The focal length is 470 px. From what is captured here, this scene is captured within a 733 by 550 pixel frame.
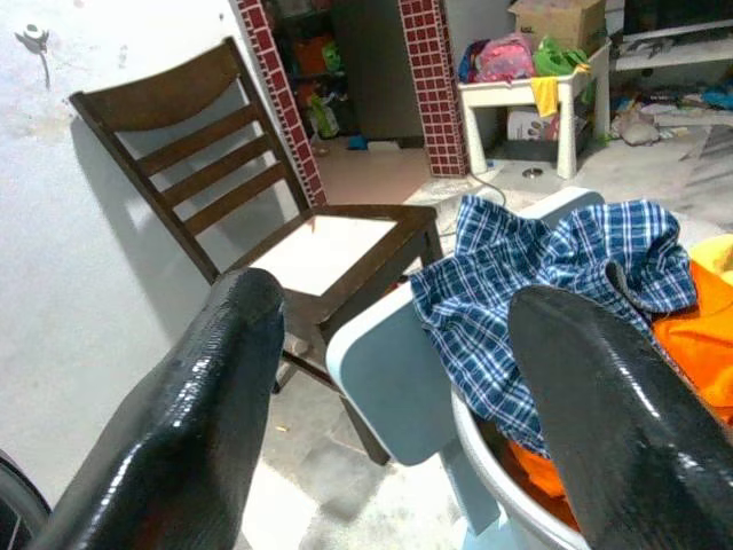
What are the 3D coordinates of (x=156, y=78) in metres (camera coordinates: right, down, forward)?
(-0.457, -0.427, 0.981)

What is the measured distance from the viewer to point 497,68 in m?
1.741

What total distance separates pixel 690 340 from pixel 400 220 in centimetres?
73.0

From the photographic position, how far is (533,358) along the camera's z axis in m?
0.097

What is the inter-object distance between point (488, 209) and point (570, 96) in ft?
4.730

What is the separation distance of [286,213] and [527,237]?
94.7 cm

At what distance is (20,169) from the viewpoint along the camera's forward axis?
0.841m

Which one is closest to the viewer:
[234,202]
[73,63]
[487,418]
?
[487,418]

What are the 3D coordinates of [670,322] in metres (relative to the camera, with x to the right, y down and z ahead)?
(0.249, 0.037, 0.378)

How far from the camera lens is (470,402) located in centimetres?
40.3

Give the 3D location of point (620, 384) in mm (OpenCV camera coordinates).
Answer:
(36, 15, 65)

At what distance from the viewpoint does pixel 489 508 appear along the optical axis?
62.6cm

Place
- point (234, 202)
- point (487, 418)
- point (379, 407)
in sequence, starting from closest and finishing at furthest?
1. point (487, 418)
2. point (379, 407)
3. point (234, 202)

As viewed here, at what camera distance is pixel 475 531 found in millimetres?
627

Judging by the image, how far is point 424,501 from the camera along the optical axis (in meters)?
0.957

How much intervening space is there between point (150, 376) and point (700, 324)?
1.401 feet

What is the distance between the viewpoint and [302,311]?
2.853 feet

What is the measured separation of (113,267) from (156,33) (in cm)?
51.5

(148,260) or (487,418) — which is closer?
(487,418)

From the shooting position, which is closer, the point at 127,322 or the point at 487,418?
the point at 487,418

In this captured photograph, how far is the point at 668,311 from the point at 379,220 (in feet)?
2.464

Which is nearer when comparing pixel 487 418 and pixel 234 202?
pixel 487 418

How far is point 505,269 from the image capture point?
0.471 metres
